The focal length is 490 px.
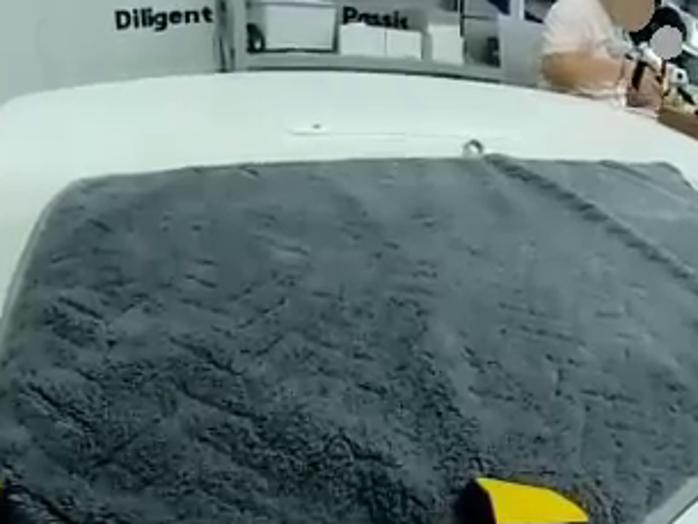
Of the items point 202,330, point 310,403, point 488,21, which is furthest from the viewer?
point 488,21

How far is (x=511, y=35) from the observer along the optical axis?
165.4cm

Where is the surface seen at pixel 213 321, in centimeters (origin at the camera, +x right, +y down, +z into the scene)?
(-5.2, 2.3, 18.0)

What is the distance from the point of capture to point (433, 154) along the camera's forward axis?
44.0cm

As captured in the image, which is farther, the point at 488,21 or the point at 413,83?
the point at 488,21

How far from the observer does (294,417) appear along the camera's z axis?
14.2 cm

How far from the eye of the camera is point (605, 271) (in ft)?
0.845

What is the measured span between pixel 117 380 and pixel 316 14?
2408 millimetres

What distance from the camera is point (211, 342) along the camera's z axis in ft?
0.555

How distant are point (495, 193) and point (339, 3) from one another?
2.656m

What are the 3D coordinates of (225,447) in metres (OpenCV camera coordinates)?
(-0.033, 0.053, 0.127)

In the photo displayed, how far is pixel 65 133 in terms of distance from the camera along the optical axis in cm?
46.5

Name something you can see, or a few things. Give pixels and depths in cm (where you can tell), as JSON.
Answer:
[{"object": "white table", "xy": [177, 120]}, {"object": "grey towel", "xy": [358, 371], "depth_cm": 16.5}]

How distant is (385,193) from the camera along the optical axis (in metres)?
0.324

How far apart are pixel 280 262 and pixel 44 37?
8.512 ft

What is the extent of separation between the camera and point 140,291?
19.3 centimetres

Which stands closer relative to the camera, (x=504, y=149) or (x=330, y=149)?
(x=330, y=149)

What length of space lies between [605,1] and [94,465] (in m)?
1.858
